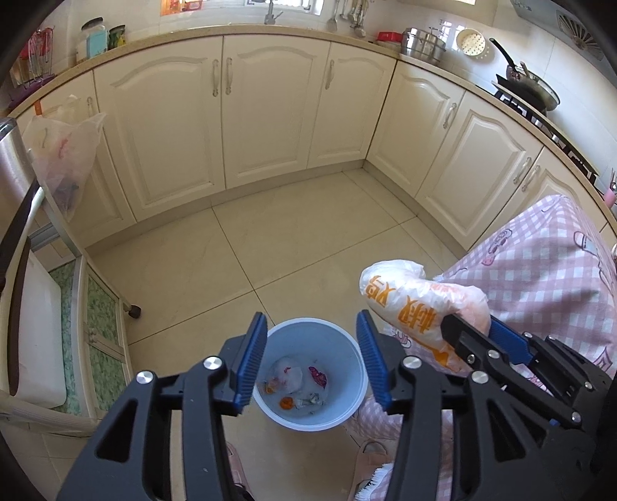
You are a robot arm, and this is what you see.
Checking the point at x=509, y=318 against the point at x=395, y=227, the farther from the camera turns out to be the point at x=395, y=227.
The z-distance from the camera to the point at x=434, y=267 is 1031 millimetres.
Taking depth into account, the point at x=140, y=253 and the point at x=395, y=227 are 1198 millimetres apart.
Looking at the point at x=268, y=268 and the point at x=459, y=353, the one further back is the point at x=268, y=268.
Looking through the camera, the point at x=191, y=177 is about 842 millimetres away.
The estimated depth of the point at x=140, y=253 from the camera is 818 millimetres.
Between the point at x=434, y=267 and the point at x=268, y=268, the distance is 767 millimetres.
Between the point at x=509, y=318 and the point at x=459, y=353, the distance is 167 millimetres.
